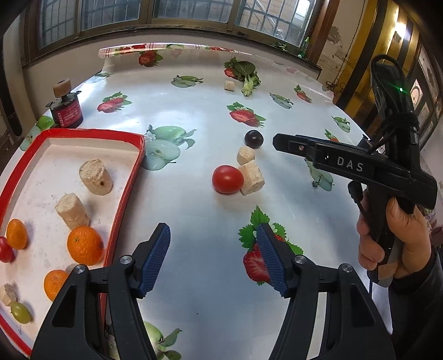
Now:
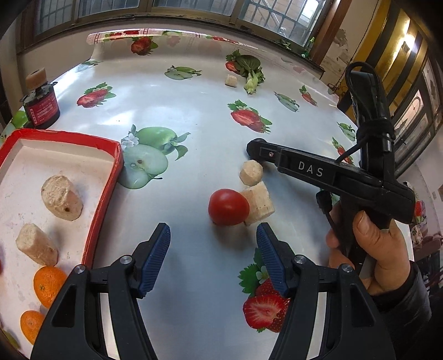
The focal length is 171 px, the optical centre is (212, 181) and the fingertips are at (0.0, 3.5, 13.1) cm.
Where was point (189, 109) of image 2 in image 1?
[194, 111]
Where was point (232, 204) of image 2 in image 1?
[230, 176]
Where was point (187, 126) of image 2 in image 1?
[194, 125]
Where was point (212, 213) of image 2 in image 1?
[214, 183]
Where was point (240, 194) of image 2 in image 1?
[236, 169]
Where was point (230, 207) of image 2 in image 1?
[228, 178]
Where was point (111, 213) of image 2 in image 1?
[137, 188]
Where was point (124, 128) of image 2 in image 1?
[143, 128]
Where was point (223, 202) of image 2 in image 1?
[222, 174]
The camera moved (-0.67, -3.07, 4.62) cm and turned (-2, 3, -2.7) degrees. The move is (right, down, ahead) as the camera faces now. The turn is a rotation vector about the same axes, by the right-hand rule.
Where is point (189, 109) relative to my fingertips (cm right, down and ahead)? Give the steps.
Same point in image 1: (194, 111)
Lens distortion: small
With the camera's turn undone = (194, 111) rotated by (2, -3, 2.7) degrees = (188, 102)
Disparity in y = 102 - 109 = -7 px, too small to triangulate
Estimated depth ≈ 23.7 cm
Right of the camera ≈ -3.5 cm
Down from the camera ≈ -10.7 cm
From the fingertips = (right, down, depth) - fingertips = (-3.5, -10.7, 23.7) - (0.0, 3.5, 13.1) = (-3.5, -14.2, 10.6) cm
Between the fingers? no
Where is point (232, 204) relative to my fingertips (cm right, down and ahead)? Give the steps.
Same point in image 1: (230, 176)
Lens distortion: small
With the camera's turn undone = (230, 176) rotated by (2, -3, 2.7) degrees = (221, 171)
Disparity in y = 171 - 204 = -33 px
Pixels from centre = 171 - 181 = -10 px
Depth = (focal length · move down - pixels from centre · move ahead) / disparity = (171 · (-3.07) - (-10) · 4.62) / (-33) = (-524.97 - (-46.2)) / (-33) = -478.77 / (-33) = 14.5 cm
Right of the camera = (x - centre x) · depth / focal length = (232 - 212) · 14.5 / 171 = 1.7 cm
Down from the camera = (y - centre y) · depth / focal length = (204 - 181) · 14.5 / 171 = 2.0 cm
From the fingertips = (right, down, depth) - fingertips = (1.7, 2.0, 14.5) - (0.0, 3.5, 13.1) = (1.7, -1.5, 1.4) cm
Between the fingers? no
